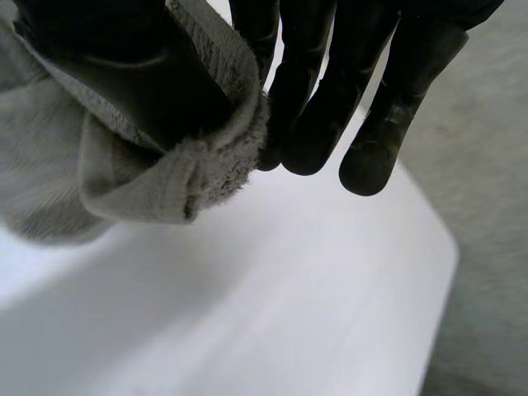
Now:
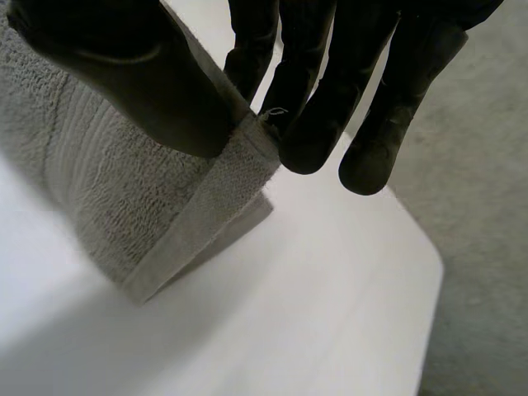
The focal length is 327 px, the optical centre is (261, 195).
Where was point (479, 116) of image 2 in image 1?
[507, 109]
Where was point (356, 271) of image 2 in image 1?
[373, 261]
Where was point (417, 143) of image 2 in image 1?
[439, 133]
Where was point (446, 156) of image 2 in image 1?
[469, 147]
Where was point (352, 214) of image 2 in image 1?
[371, 204]
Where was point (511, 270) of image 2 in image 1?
[525, 260]
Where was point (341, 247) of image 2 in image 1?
[359, 238]
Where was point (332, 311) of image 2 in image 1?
[349, 300]
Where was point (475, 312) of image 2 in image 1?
[486, 298]
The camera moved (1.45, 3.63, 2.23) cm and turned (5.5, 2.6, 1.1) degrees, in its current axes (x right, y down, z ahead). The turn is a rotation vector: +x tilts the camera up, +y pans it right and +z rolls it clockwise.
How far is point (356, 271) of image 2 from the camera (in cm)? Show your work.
Same point in image 1: (373, 261)
Lens distortion: small
With the camera's turn undone = (373, 261) rotated by (-5.5, -2.6, -1.1) degrees = (361, 291)
Parallax in y = 291 - 271 = 20 px
Pixels from centre = 291 - 195 = 96 px
Depth = (focal length * move down - pixels from centre * move ahead) / parallax = (327 * 3.63 - 96 * 2.23) / 20 = (1187.01 - 214.08) / 20 = 972.93 / 20 = 48.6 cm
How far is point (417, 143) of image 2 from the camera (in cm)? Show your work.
Same point in image 1: (439, 133)
Lens distortion: small
With the camera's turn undone = (439, 133) rotated by (-5.5, -2.6, -1.1) degrees = (417, 163)
Parallax in y = 163 - 143 = 20 px
Pixels from centre = 163 - 195 = -32 px
Depth = (focal length * move down - pixels from centre * move ahead) / parallax = (327 * 3.63 - (-32) * 2.23) / 20 = (1187.01 - (-71.36)) / 20 = 1258.37 / 20 = 62.9 cm
